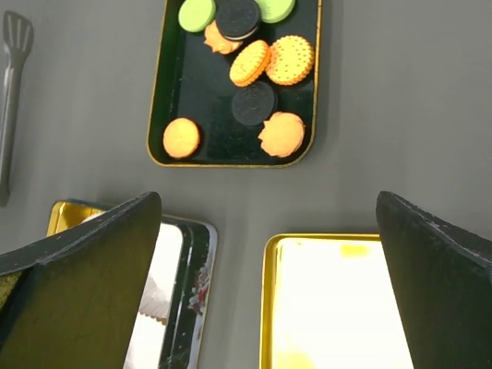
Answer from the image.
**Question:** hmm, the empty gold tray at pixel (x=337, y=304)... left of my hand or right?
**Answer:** Right

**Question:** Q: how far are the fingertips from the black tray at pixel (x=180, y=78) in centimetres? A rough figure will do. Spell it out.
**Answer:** Twenty-nine centimetres

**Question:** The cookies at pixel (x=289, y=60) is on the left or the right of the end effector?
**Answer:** Right

